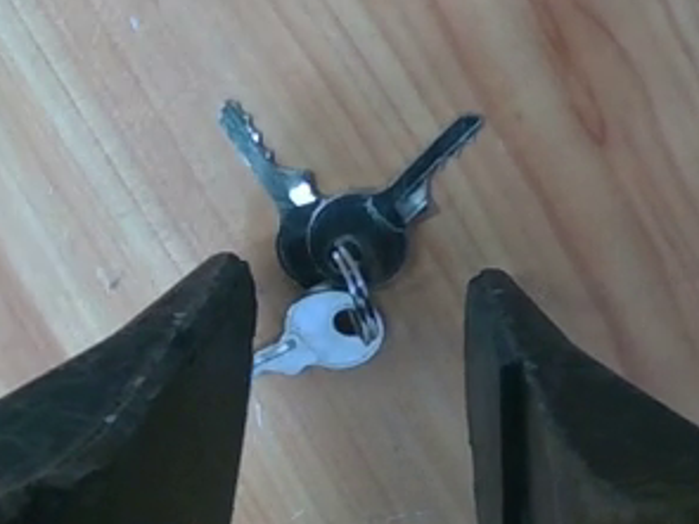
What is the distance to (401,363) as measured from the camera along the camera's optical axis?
16.1 cm

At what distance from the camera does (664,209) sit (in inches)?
5.71

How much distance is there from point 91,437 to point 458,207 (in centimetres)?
7.7

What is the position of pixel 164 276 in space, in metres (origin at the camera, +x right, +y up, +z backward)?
(-0.029, -0.002, -0.161)

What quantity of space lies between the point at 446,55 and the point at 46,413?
0.08 m

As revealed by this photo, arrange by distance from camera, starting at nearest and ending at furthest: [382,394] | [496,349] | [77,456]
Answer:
[77,456]
[496,349]
[382,394]

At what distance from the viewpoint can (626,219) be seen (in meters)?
0.15

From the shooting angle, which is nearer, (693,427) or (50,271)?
(693,427)

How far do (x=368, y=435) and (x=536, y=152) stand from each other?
5.4 cm

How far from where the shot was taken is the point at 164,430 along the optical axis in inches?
3.91

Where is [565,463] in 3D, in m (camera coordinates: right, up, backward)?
(0.016, -0.015, -0.077)

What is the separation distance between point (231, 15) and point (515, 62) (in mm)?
41

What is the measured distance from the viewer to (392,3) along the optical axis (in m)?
0.14

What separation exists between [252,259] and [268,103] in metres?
0.03

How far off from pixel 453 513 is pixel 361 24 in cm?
8.1

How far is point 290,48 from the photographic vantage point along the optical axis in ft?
0.47

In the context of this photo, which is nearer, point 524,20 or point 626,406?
point 626,406

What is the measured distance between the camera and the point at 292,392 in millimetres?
166

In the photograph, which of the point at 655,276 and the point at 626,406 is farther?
the point at 655,276

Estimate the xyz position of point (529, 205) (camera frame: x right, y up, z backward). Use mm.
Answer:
(27, 8, -148)

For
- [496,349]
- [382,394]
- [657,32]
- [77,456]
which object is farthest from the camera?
[382,394]

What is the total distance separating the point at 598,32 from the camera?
13.7cm

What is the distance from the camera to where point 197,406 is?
116mm
